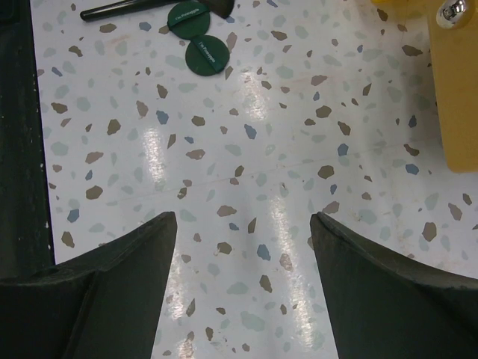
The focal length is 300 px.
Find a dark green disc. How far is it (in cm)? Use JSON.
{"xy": [190, 18], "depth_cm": 35.2}
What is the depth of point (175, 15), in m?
0.353
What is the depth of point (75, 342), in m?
0.067
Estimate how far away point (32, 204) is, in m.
0.317
